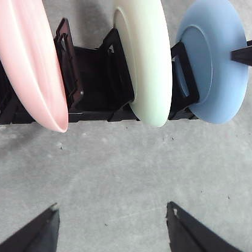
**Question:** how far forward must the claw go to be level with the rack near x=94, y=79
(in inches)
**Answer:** 12.7

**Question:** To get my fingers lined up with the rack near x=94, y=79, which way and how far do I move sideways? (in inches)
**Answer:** left: 1.2

